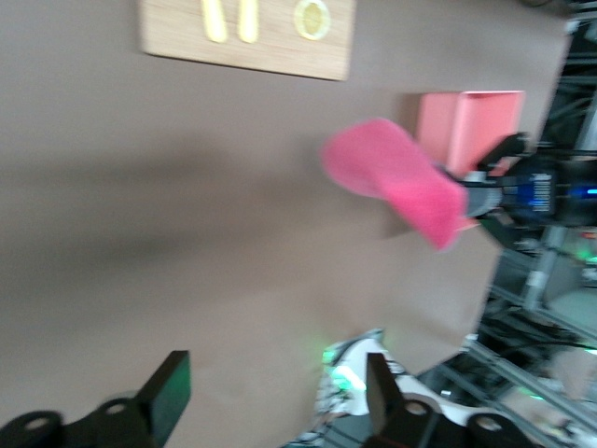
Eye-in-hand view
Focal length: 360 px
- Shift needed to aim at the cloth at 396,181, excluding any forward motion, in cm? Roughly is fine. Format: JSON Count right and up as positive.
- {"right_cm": 11, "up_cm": 9}
